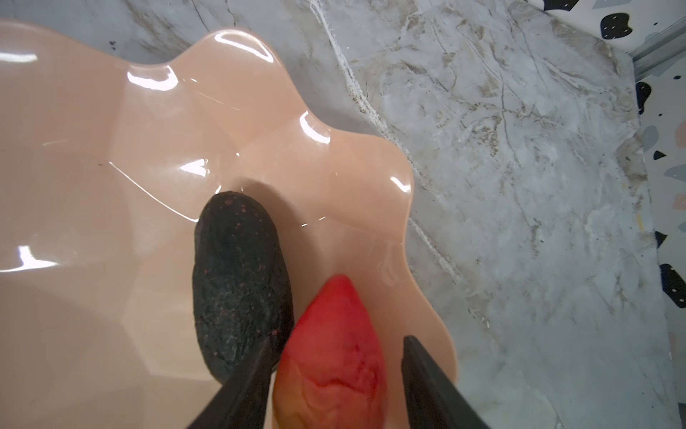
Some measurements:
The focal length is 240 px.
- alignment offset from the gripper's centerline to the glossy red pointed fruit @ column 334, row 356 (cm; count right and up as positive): (0.0, -0.4)
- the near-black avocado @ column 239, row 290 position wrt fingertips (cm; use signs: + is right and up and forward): (-4.3, 0.7, 2.2)
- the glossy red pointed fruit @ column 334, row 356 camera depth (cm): 9.5
